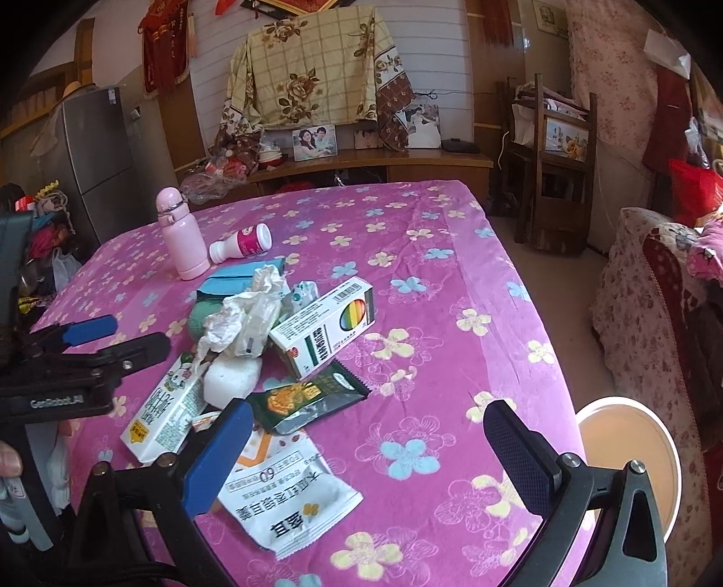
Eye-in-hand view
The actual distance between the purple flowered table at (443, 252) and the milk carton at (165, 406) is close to 39.8 centimetres.
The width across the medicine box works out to 5.3 centimetres.
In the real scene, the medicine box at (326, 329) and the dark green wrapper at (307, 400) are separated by 6.8 centimetres, point to point.
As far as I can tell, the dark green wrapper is 19.6 centimetres from the camera.
